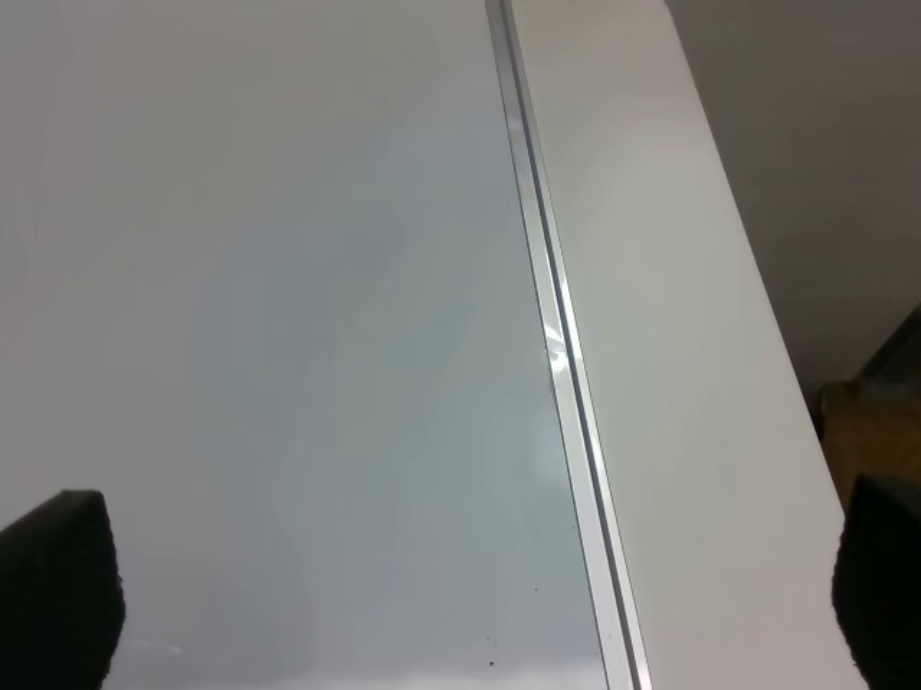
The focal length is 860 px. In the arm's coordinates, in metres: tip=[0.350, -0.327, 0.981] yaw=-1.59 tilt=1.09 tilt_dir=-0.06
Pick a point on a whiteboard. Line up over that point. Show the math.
Whiteboard: pixel (289, 288)
Going straight down, the gripper lands: below the image
Offset right in the image ≈ -0.072 m
Offset up in the image ≈ 0.255 m
Image right, in the arm's axes = (cos(yaw), sin(yaw)) = (cos(-1.59), sin(-1.59)) = (-0.019, -1.000)
Image up, in the arm's axes = (-sin(yaw), cos(yaw)) = (1.000, -0.019)
Move = offset right × image right + offset up × image up = -0.072 × (-0.019, -1.000) + 0.255 × (1.000, -0.019) = (0.256, 0.067) m
Target = tip + move = (0.350, -0.327) + (0.256, 0.067) = (0.606, -0.260) m
Distance to move = √(0.256² + 0.067²) = 0.265 m
Lined up before moving (within 0.02 m)? 0.265 ≥ 0.02, so no
